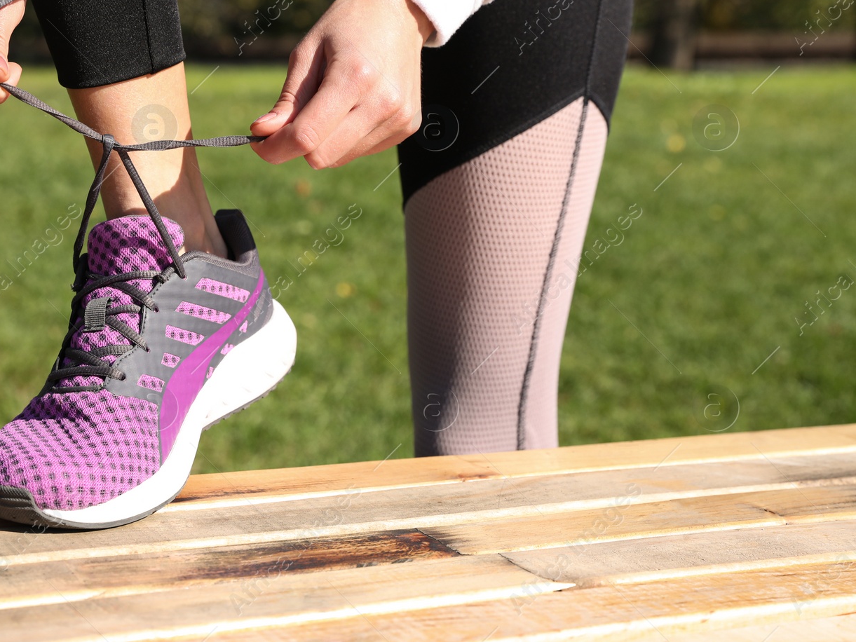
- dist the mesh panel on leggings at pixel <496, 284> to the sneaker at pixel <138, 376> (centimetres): 28.0
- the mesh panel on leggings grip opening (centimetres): 11.8
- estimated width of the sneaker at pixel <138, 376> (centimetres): 10.4
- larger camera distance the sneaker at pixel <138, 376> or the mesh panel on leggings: mesh panel on leggings
